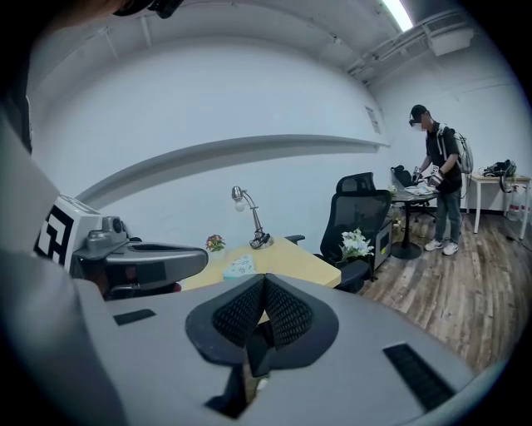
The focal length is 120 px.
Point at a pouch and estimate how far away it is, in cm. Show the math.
Position in the image: (239, 267)
Endpoints: (222, 271), (254, 263)
Size in the image = sqrt((254 - 222)^2 + (271 - 263)^2) = 33 px
True size: about 12.9 cm
Distance = focal length * true size / size in the image = 120 * 12.9 / 33 = 46.9 cm
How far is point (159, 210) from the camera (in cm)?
79.7
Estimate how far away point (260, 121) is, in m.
0.896
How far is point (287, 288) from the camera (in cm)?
8.1
